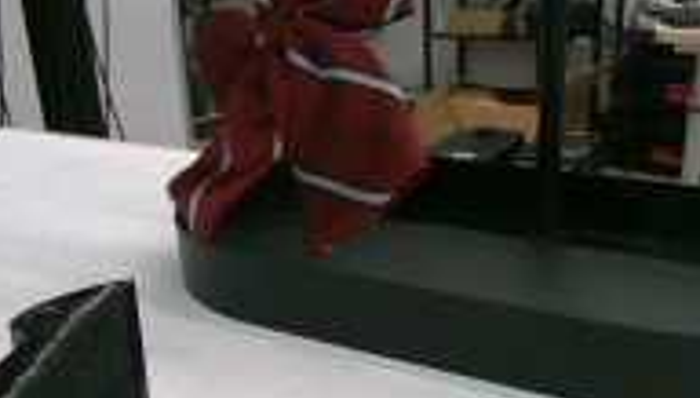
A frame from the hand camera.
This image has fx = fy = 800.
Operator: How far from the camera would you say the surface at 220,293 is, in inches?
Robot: 12.4 in
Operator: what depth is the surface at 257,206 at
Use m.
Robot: 0.416 m
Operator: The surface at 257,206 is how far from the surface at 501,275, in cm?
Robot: 13.7 cm
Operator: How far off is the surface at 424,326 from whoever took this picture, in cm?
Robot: 26.4 cm
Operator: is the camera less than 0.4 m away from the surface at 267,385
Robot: Yes
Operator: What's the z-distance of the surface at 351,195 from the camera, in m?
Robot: 0.329 m
